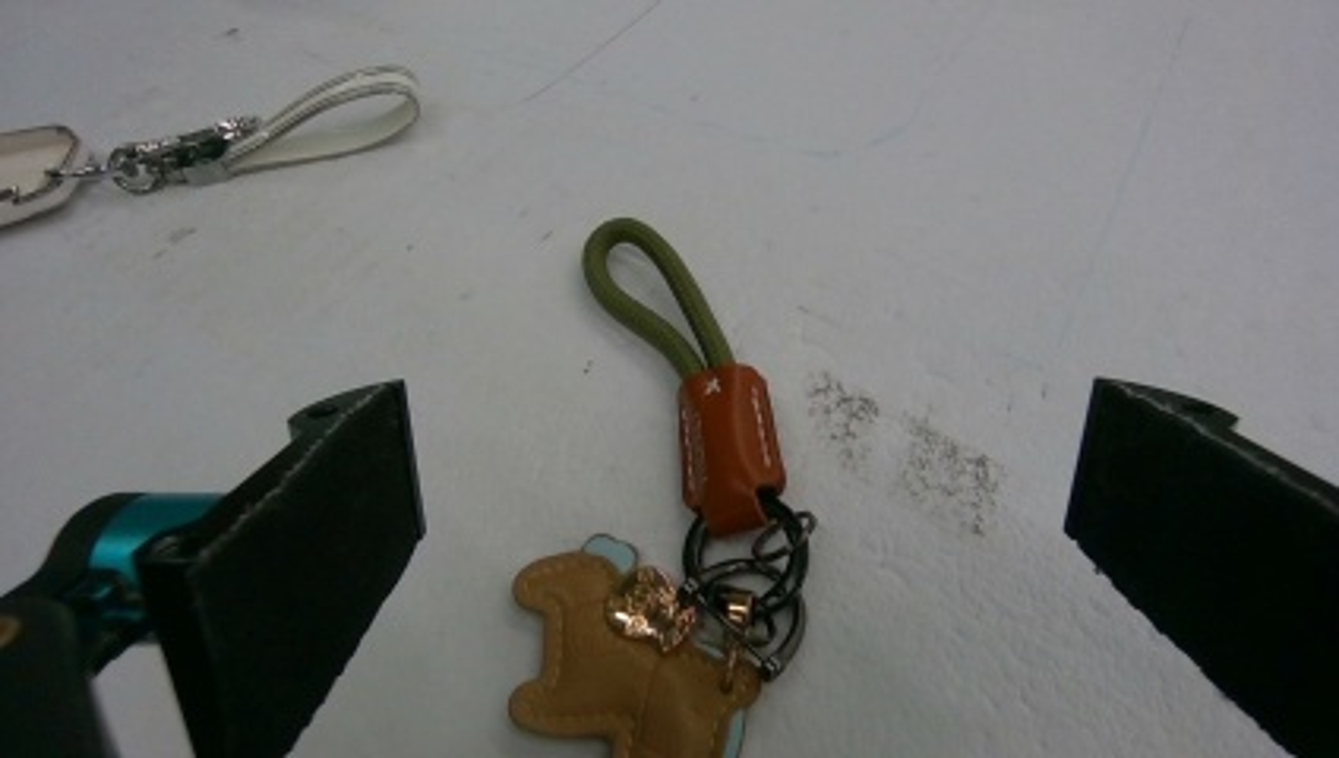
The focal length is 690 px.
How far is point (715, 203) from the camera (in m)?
0.22
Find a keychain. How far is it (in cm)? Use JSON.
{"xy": [48, 165], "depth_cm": 23.7}
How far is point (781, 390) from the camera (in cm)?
17.8
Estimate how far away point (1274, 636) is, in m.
0.07
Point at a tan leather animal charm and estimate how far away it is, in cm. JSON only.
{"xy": [617, 690], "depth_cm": 13.4}
